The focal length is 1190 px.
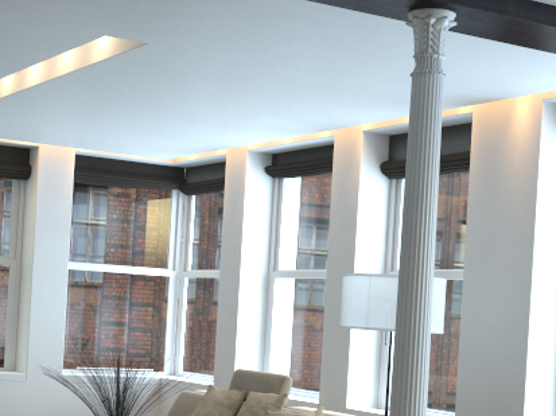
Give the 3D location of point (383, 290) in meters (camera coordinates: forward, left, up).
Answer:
(7.82, -0.68, -0.54)

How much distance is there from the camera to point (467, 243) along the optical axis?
8.91 meters

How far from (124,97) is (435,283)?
9.27ft

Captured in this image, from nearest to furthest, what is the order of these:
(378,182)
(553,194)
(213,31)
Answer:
(213,31) < (553,194) < (378,182)

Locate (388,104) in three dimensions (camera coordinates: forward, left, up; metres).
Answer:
(8.86, -0.80, 0.74)

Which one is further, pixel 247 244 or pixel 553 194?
pixel 247 244

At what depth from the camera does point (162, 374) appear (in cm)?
1314

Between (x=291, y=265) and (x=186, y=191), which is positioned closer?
(x=291, y=265)

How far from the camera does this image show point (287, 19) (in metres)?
6.50

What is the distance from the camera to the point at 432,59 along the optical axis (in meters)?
5.77

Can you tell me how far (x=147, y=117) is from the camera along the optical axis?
9991 millimetres

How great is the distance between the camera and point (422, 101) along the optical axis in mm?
5752

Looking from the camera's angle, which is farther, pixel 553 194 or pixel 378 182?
pixel 378 182

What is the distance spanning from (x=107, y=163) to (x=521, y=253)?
569 centimetres

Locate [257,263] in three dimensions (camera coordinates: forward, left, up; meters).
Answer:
(11.71, 0.20, -0.54)

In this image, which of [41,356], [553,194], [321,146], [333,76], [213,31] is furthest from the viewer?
[41,356]

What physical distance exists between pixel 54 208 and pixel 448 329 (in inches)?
183

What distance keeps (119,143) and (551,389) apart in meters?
5.09

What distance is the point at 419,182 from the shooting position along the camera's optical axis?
5711 mm

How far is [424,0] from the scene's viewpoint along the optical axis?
562 cm

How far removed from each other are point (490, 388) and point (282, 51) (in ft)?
9.70

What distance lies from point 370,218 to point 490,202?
5.24ft

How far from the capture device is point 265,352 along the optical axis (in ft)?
38.3
